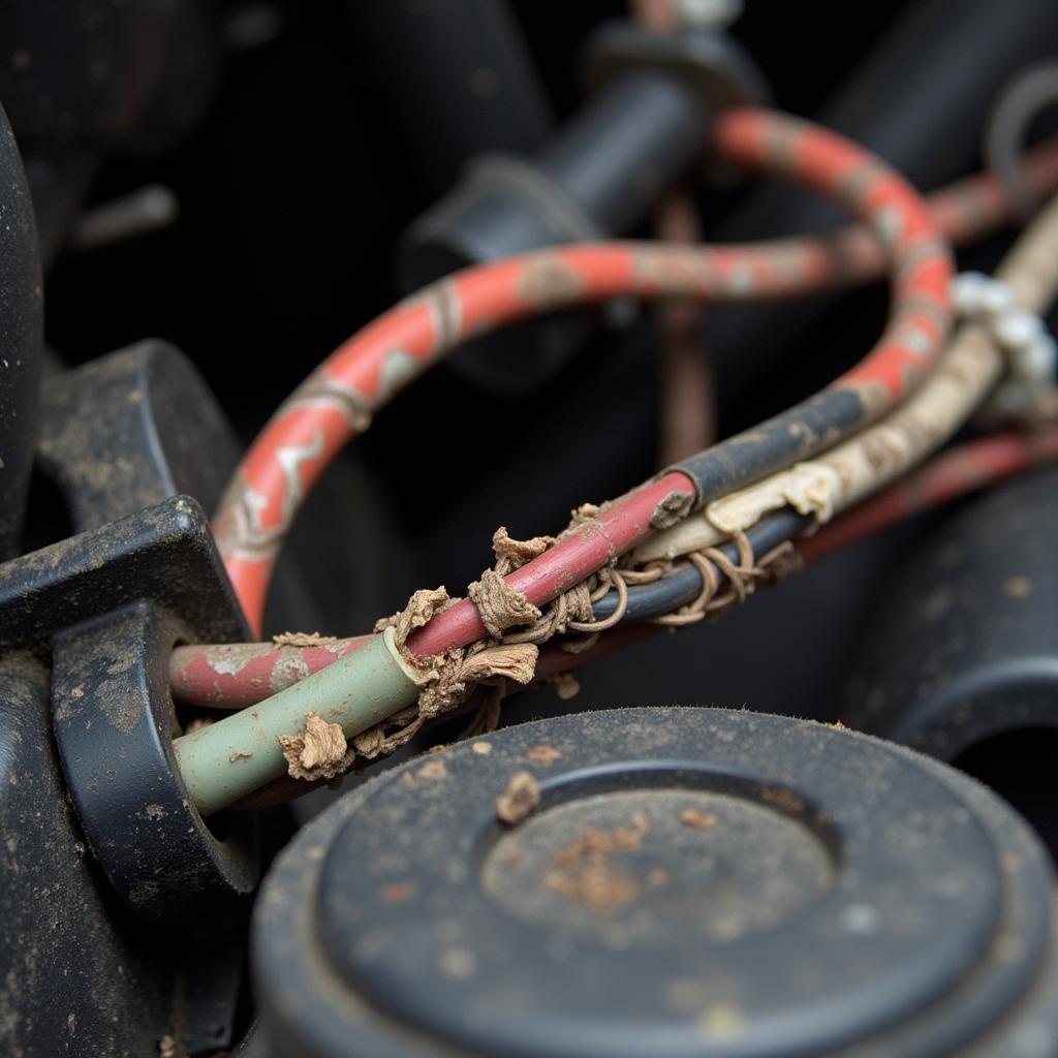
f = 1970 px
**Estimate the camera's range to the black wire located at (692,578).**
7.5 inches

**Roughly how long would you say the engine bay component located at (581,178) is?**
2.6 inches

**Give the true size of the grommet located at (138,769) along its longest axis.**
1.1 inches

